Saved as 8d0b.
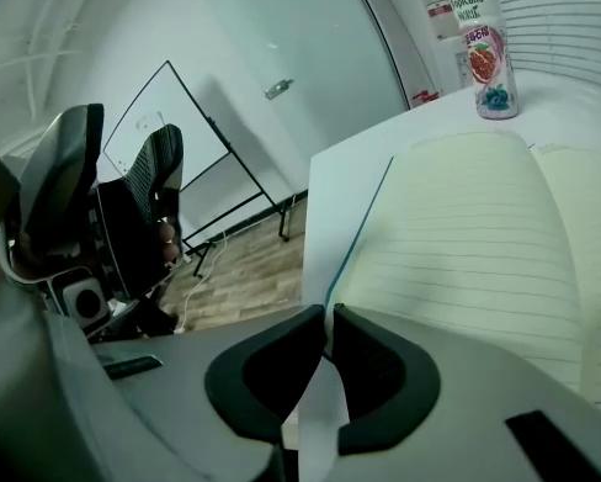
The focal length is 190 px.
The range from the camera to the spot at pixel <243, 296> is 1.48 m.
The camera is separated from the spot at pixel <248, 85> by 1.20 m.
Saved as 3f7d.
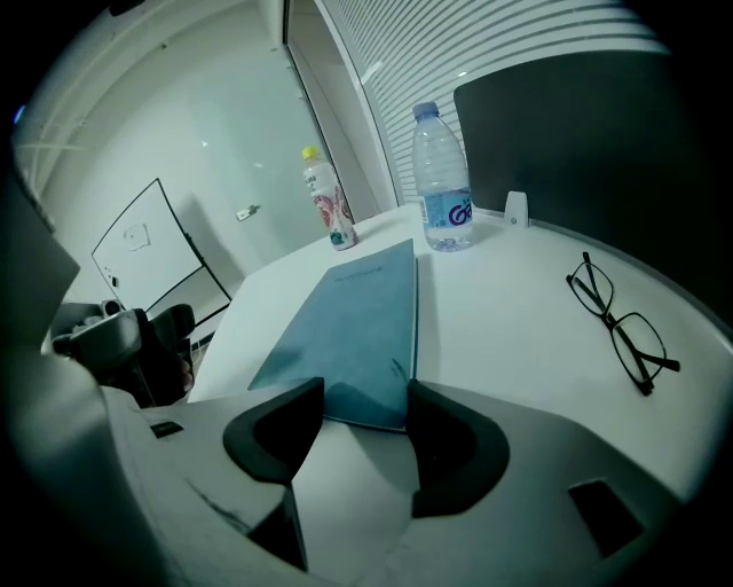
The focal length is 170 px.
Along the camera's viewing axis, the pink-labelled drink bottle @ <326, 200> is 0.31 m out.
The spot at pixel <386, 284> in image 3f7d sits 0.15 m from the camera.
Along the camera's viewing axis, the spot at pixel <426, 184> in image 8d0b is 0.15 m out.
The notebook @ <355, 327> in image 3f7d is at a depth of 0.13 m.
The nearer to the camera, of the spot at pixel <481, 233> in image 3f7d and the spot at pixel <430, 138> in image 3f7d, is the spot at pixel <430, 138> in image 3f7d.
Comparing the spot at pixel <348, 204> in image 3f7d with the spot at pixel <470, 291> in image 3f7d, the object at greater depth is the spot at pixel <348, 204> in image 3f7d.
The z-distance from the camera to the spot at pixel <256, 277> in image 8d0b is 1.54 m.
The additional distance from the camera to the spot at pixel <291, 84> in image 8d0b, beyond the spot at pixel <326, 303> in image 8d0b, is 0.87 m.
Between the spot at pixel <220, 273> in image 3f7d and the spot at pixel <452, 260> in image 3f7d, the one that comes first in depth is the spot at pixel <452, 260> in image 3f7d.
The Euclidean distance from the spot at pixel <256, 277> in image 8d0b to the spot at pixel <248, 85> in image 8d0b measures 1.57 m.
